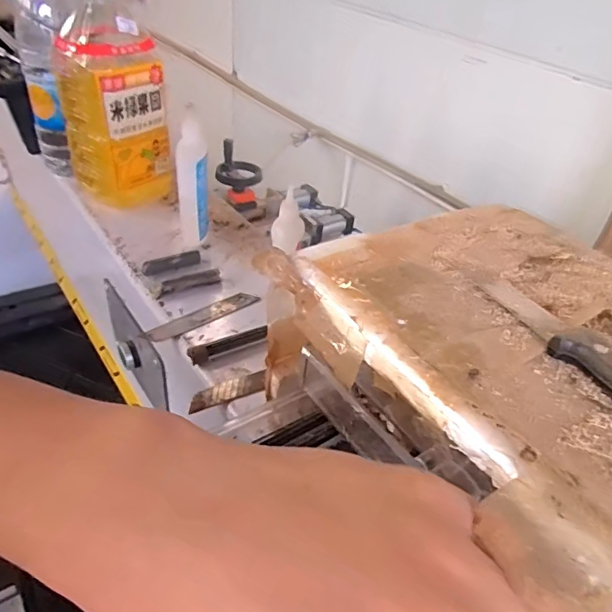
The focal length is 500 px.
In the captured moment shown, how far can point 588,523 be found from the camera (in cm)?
14.4

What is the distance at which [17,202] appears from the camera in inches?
39.92

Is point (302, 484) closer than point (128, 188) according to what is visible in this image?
Yes

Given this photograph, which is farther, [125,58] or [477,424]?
[125,58]

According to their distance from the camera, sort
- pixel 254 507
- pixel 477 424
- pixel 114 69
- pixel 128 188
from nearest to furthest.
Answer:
1. pixel 254 507
2. pixel 477 424
3. pixel 114 69
4. pixel 128 188

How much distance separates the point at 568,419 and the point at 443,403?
0.147ft

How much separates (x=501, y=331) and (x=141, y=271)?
1.114 feet

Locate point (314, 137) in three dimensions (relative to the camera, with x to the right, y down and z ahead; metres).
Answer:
(0.037, -0.714, 2.165)

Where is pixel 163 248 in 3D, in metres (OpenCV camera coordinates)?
(-0.136, -0.054, 0.487)

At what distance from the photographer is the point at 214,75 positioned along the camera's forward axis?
2.630 meters

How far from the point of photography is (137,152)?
1.692 ft

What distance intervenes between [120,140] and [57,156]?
154 mm

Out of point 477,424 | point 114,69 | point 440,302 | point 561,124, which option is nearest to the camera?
point 477,424

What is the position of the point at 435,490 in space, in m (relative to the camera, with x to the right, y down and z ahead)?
(0.039, 0.056, 0.149)

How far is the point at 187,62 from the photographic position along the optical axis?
2545 millimetres

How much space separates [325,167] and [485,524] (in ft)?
7.055

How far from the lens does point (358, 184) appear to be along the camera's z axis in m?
2.055

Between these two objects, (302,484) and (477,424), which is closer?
(302,484)

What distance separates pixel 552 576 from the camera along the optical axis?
134 mm

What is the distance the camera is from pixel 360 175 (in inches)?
79.63

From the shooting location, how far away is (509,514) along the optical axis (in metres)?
0.149

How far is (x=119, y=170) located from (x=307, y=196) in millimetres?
1154

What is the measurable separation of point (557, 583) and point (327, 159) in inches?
85.63
